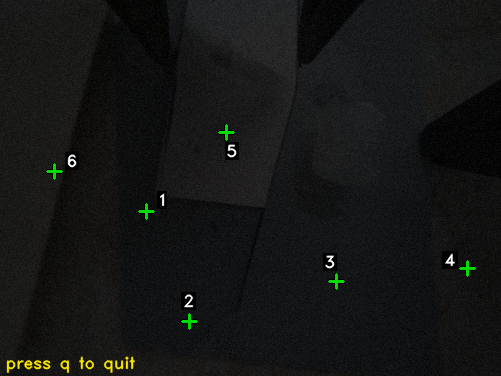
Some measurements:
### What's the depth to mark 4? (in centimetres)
12.5

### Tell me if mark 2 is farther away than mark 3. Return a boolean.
False

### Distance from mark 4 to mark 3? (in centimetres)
8.2

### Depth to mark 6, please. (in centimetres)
7.0

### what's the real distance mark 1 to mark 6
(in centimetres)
3.3

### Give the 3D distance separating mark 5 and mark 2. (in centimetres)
6.9

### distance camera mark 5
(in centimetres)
9.0

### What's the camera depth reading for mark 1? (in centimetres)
7.9

